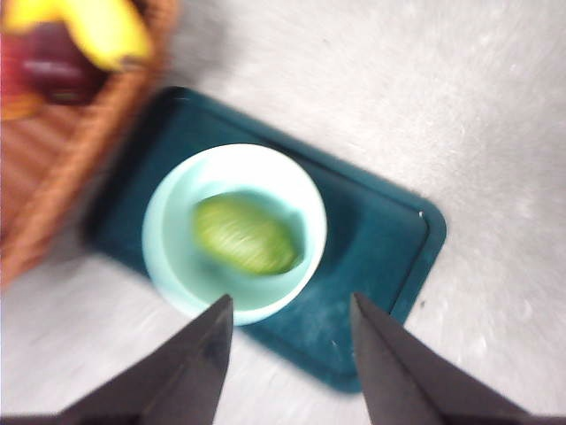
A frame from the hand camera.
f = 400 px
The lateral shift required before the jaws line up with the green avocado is 1.2 inches to the left.
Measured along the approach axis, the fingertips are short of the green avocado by 5.7 inches.
